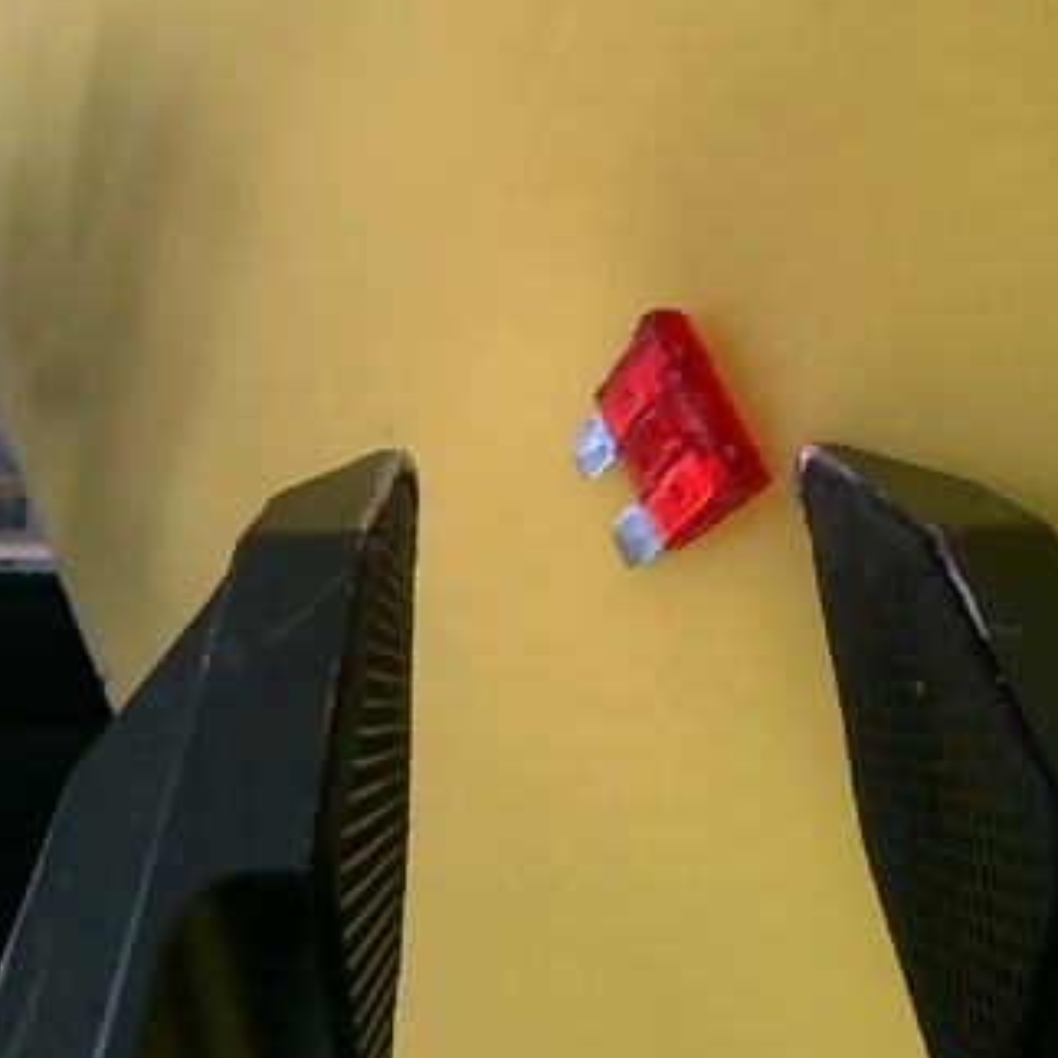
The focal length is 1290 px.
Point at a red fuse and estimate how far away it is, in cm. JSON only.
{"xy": [679, 430], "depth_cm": 11.8}
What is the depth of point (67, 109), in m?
0.287
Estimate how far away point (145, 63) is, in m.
0.246
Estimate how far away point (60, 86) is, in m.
0.292
